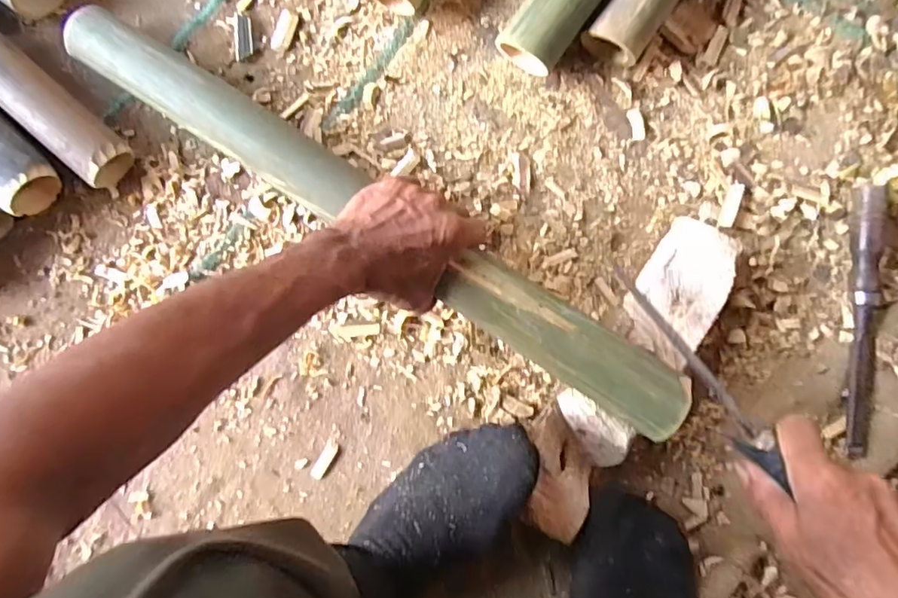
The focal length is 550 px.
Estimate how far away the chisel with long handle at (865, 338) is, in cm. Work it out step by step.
Opposite edges: (872, 183), (851, 458)
Actual size ≈ 24.9 cm
Size in pixels = sqrt((872 - 851)^2 + (458 - 183)^2) = 276 px
Distance = focal length * actual size / size in pixels = 550 * 24.9 / 276 = 49.6 cm
